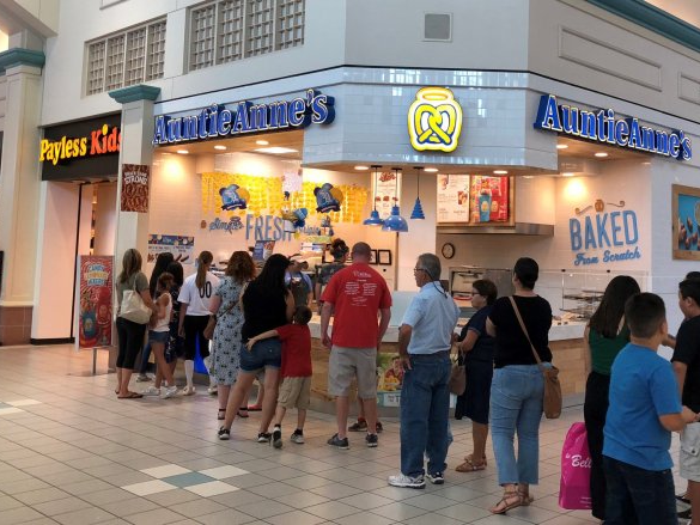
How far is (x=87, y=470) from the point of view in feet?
18.8

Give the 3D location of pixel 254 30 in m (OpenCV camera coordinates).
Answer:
(-1.36, -3.32, 10.30)

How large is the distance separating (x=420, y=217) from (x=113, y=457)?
18.0 ft

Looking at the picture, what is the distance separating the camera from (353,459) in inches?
245

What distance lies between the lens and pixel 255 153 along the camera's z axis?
469 inches

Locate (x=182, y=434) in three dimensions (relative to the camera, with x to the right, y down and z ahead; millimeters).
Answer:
(-1618, 1668, 7015)

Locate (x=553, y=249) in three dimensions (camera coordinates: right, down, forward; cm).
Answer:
(334, -22, 1160)

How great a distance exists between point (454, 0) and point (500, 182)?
330 centimetres

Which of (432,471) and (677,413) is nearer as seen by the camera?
(677,413)

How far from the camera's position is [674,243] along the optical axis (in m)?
10.8

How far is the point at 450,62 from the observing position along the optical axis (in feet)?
28.9

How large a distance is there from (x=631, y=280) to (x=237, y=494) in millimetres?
3090

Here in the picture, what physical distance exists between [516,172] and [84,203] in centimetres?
887

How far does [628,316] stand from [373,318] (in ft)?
10.7

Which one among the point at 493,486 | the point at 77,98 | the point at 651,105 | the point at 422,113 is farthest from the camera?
the point at 77,98

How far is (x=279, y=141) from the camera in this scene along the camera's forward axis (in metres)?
10.5

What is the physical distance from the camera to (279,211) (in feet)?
40.0

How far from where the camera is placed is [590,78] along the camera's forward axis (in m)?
9.55

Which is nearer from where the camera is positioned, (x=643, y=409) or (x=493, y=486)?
(x=643, y=409)

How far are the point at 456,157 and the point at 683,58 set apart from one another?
4.91 meters

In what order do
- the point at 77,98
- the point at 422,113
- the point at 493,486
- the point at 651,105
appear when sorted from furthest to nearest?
the point at 77,98
the point at 651,105
the point at 422,113
the point at 493,486

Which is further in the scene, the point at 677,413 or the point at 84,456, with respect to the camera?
the point at 84,456

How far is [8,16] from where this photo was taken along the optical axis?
13703mm
